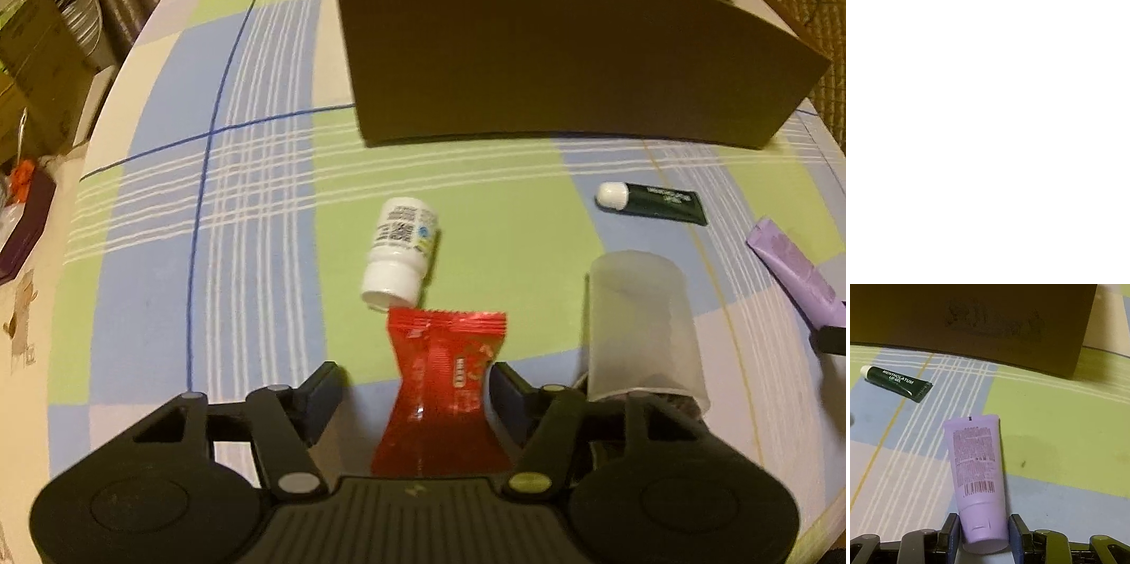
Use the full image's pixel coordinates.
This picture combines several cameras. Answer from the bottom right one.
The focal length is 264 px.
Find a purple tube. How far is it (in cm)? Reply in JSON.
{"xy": [979, 467], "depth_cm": 15.2}
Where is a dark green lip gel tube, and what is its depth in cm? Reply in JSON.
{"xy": [896, 383], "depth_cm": 23.5}
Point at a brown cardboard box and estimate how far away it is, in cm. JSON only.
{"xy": [949, 315], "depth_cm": 21.7}
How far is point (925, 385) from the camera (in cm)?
23.8
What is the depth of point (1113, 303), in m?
0.314
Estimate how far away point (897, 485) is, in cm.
19.3
